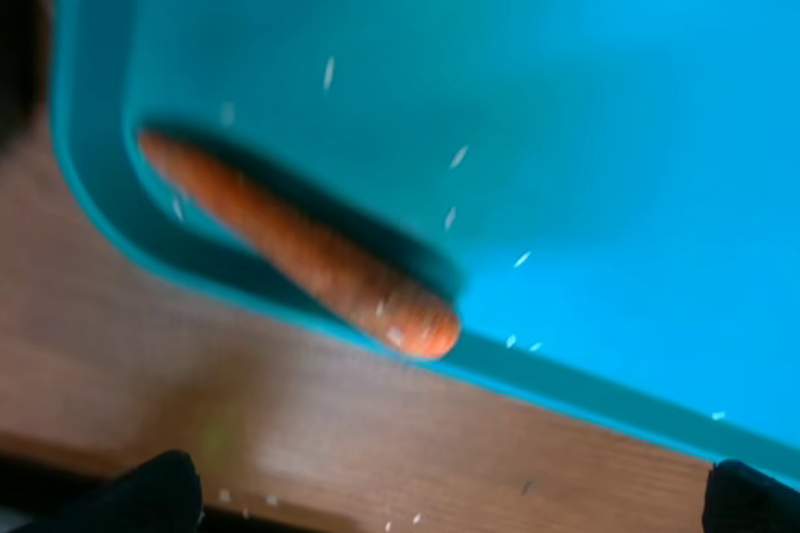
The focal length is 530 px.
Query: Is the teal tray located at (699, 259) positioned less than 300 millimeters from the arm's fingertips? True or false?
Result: true
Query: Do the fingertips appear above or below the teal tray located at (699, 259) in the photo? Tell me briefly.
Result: In the photo, the fingertips are below the teal tray located at (699, 259).
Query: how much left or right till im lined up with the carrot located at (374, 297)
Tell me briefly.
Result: Around 27 millimeters to the left.
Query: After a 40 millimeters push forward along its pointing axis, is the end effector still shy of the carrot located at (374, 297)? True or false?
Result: true
